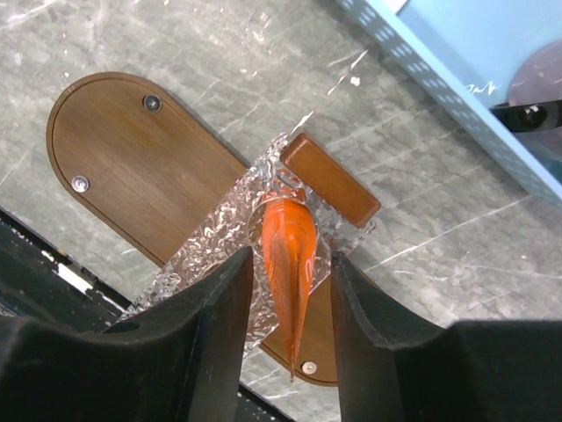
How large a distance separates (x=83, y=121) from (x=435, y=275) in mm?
291

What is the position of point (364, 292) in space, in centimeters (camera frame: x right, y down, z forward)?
(2.2, 2.1, 9.7)

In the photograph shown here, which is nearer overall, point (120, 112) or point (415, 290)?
point (120, 112)

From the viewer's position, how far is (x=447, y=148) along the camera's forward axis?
285mm

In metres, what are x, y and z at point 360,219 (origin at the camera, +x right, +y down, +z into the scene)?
(0.043, 0.004, 0.204)

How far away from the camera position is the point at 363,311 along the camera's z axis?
0.084 m

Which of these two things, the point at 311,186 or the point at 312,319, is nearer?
the point at 311,186

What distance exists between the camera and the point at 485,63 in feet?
0.869

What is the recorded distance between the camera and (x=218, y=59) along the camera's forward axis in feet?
0.904

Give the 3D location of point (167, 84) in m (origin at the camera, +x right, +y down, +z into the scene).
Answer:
(-0.082, -0.092, 0.282)

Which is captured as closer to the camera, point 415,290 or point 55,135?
point 55,135

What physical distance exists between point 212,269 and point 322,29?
7.14 inches

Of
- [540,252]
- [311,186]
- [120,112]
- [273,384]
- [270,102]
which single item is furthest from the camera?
[273,384]

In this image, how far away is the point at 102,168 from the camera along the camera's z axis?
0.897 ft

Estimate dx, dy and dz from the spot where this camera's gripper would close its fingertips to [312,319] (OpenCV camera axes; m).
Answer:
(0.021, 0.067, 0.150)

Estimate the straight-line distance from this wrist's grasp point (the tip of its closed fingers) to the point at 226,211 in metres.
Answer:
0.080

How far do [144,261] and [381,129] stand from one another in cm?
21.8

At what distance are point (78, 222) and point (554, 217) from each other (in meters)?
0.386

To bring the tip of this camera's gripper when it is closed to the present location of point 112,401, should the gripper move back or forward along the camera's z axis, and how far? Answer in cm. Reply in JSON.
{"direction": "back", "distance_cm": 9.8}

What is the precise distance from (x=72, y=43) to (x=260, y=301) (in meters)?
0.225

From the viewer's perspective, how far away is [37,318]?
1.100ft

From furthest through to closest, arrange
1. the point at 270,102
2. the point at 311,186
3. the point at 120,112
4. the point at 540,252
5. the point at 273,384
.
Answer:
the point at 273,384
the point at 540,252
the point at 270,102
the point at 120,112
the point at 311,186

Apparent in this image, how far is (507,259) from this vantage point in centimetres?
30.8

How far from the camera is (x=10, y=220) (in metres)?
0.319

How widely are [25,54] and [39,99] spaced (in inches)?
1.25

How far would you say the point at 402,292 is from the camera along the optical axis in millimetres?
319

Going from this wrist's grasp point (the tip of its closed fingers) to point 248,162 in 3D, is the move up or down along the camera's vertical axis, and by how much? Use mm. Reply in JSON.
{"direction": "up", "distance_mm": 55}
